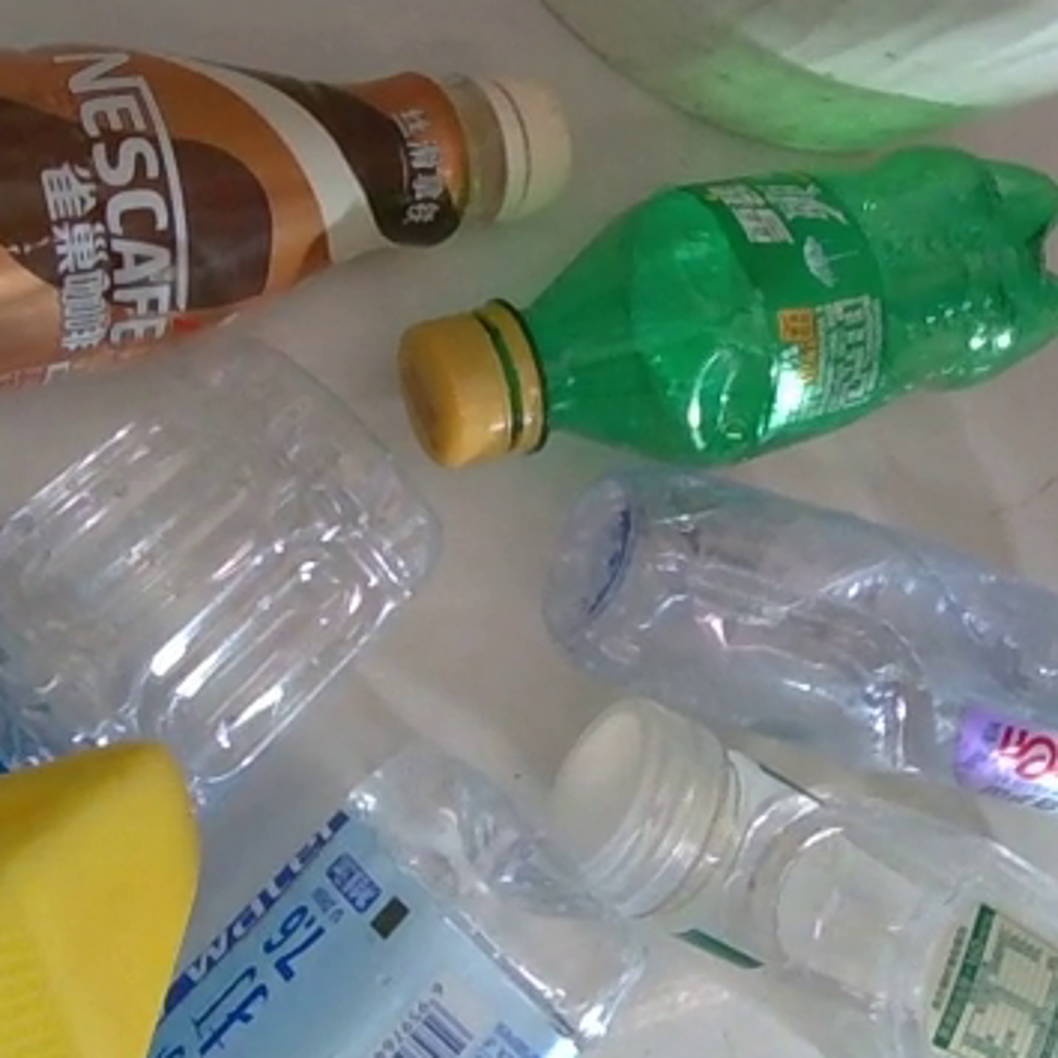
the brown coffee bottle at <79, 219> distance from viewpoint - 184 millimetres.
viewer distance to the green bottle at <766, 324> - 237 millimetres.
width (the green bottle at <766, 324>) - 57 millimetres.
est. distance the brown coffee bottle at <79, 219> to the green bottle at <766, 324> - 125 millimetres.
